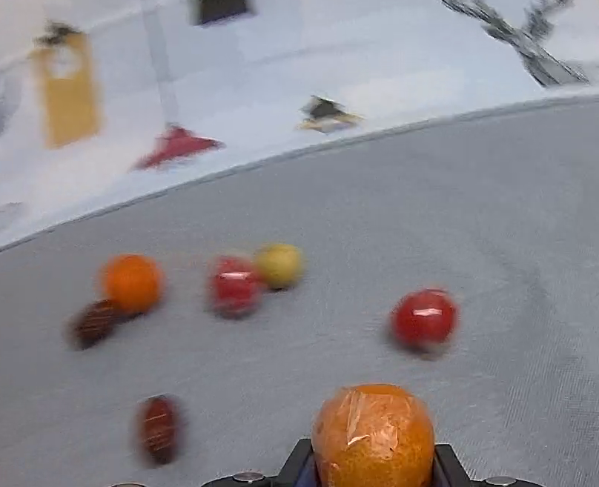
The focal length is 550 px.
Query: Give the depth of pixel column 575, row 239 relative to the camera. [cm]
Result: ~29.3 centimeters
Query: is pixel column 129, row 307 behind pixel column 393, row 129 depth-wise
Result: no
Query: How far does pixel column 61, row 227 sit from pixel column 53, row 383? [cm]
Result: ~18.4 centimeters
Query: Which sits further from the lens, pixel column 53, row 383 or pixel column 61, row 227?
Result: pixel column 61, row 227
